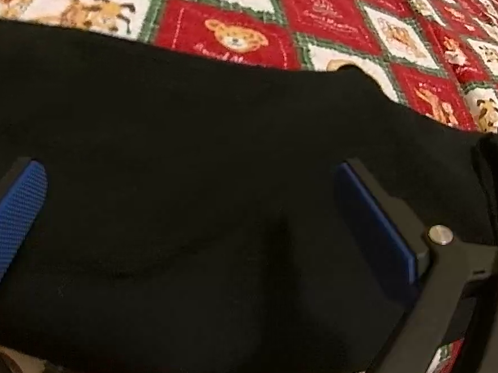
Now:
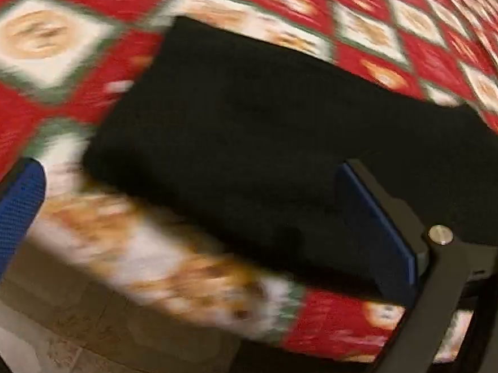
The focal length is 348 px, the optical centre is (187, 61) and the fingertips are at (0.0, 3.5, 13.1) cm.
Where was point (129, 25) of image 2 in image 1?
out of view
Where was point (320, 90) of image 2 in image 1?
[109, 88]
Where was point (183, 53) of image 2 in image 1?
out of view
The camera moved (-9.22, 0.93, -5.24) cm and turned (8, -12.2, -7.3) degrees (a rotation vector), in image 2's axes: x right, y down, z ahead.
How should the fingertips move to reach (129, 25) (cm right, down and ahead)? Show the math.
Same point in image 1: out of view, so can't triangulate
Depth ≈ 25.2 cm
Right of the camera = (x − centre x) × depth ÷ focal length = (129 − 187) × 25.2 ÷ 348 = -4.2 cm
Down from the camera = (y − centre y) × depth ÷ focal length = (25 − 61) × 25.2 ÷ 348 = -2.6 cm
From the fingertips = (right, down, depth) − fingertips = (-4.2, -2.6, 25.2) − (0.0, 3.5, 13.1) = (-4.2, -6.1, 12.1) cm
Between the fingers? no
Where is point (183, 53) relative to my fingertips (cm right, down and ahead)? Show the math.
Same point in image 1: out of view, so can't triangulate
Depth ≈ 19.8 cm
Right of the camera = (x − centre x) × depth ÷ focal length = (183 − 187) × 19.8 ÷ 348 = -0.2 cm
Down from the camera = (y − centre y) × depth ÷ focal length = (53 − 61) × 19.8 ÷ 348 = -0.5 cm
From the fingertips = (right, down, depth) − fingertips = (-0.2, -0.5, 19.8) − (0.0, 3.5, 13.1) = (-0.2, -4.0, 6.7) cm
Between the fingers? no
